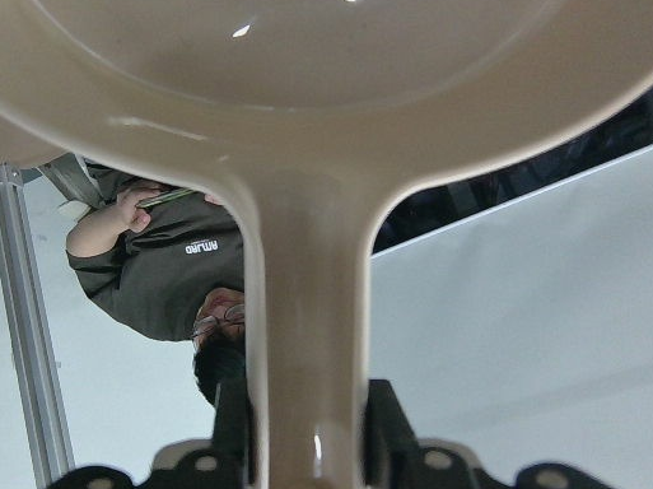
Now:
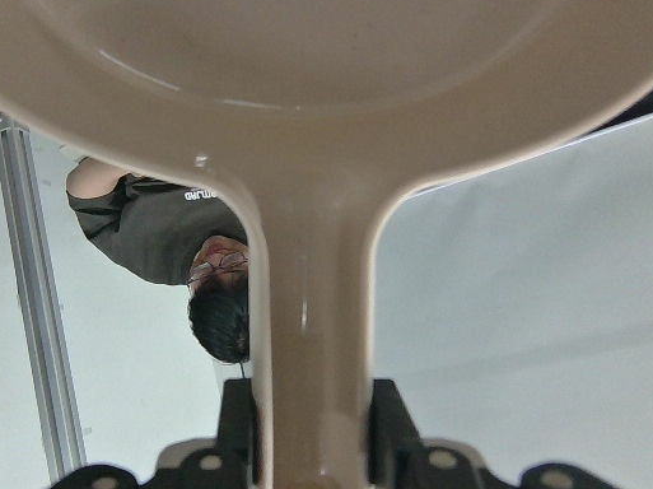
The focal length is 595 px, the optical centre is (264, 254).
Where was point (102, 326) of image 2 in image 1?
[106, 389]
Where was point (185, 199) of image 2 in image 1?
[185, 253]
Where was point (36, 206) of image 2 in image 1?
[30, 262]
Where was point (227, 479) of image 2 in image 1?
on the gripper
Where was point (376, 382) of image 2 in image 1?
on the gripper
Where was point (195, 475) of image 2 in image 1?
on the gripper
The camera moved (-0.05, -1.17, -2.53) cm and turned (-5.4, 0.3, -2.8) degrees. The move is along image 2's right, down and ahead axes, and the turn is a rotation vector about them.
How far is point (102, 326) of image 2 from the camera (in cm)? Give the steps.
In image 1: (106, 389)
Lens distortion: small
Without the rotation = (106, 389) rotated by (5.4, -0.3, 2.8) degrees = (100, 323)
Disparity in y = 323 - 326 = -3 px, too small to triangulate
Depth: about 186.3 cm
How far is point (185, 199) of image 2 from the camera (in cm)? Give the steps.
In image 1: (185, 253)
Lens distortion: small
Without the rotation = (185, 253) rotated by (5.4, -0.3, 2.8) degrees = (183, 193)
Disparity in y = 193 - 199 = -6 px, too small to triangulate
Depth: about 123.0 cm
